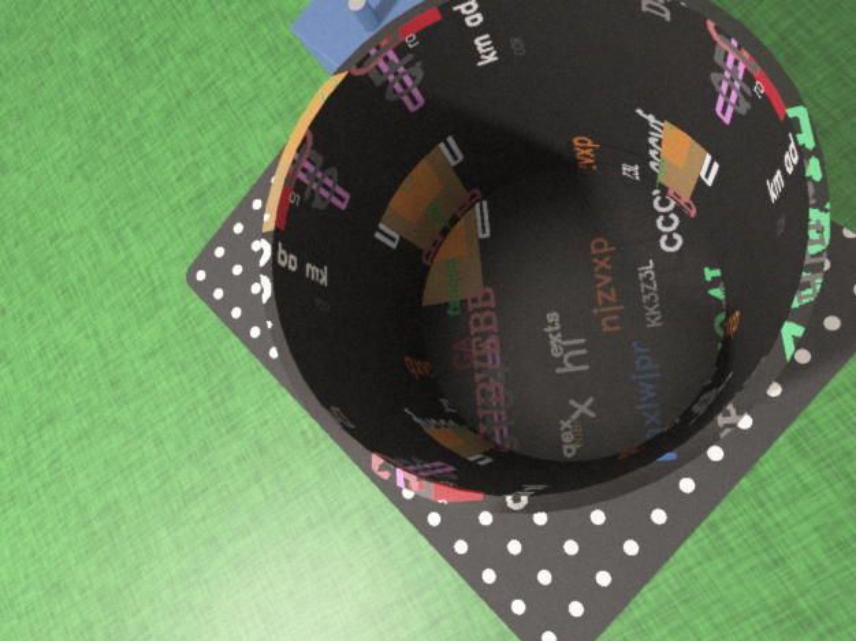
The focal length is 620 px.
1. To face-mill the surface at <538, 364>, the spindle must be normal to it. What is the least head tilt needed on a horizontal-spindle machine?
90°
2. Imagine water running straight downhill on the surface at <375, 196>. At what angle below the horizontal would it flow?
87°
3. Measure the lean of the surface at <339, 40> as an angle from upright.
90°
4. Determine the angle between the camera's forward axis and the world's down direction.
23°
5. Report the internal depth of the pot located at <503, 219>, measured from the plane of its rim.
12.2cm
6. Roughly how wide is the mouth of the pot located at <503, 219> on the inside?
15.1cm
